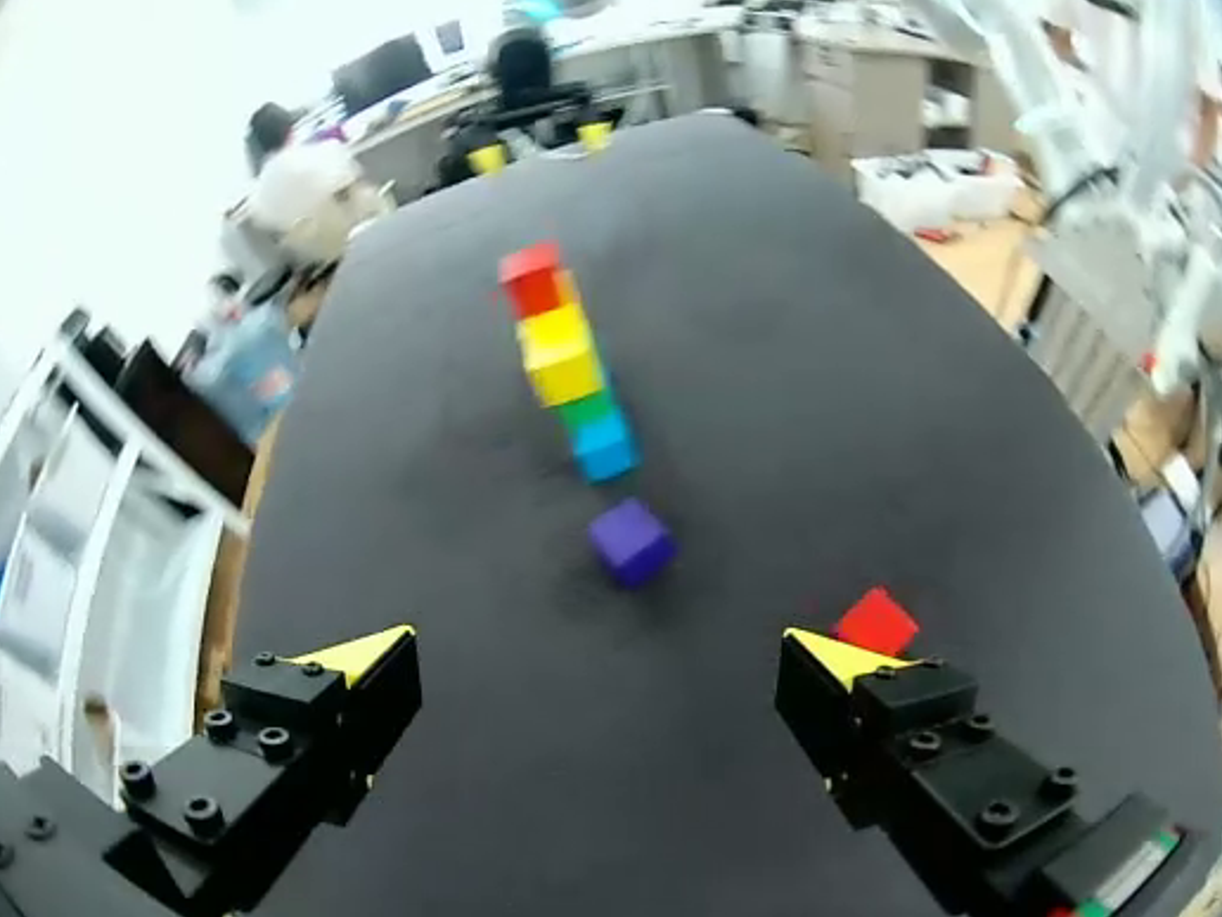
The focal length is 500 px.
Operator: For a 8 centimetres opening, is the purple cube at pixel (x=628, y=543) narrow enough?
Robot: yep
Operator: What's the z-distance of the red cube at pixel (x=877, y=619) from the camera, in centimeters?
Robot: about 19.4 centimetres
Operator: How far is the purple cube at pixel (x=628, y=543) from me, looking through this camera, in centimeters?
Robot: about 25.3 centimetres
